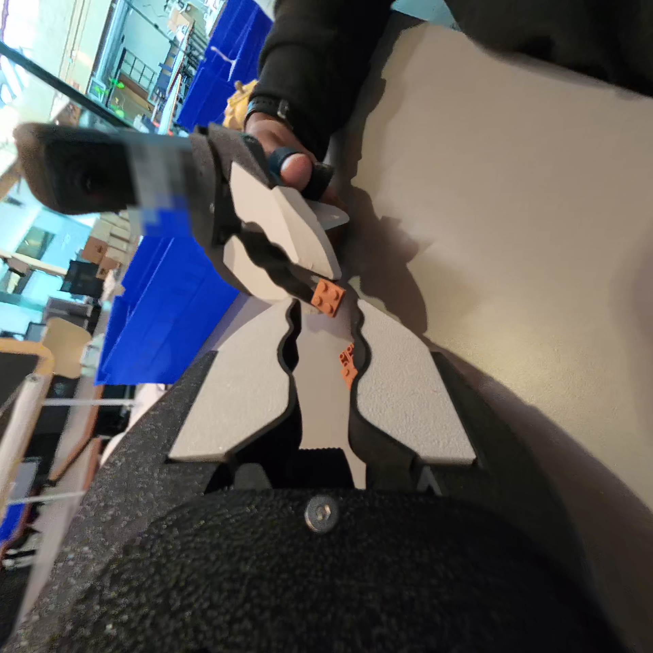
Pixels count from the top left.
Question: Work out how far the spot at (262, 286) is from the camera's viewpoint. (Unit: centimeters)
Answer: about 16.8 centimeters

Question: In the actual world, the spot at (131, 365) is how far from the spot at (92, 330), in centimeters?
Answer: about 289.4 centimeters

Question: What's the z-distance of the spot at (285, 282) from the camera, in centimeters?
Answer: about 16.1 centimeters

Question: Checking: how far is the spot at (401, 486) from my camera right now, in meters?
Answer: about 0.057 meters

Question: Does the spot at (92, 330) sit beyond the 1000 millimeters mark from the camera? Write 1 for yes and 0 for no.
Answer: 1

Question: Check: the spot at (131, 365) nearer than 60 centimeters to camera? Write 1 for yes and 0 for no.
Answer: 1

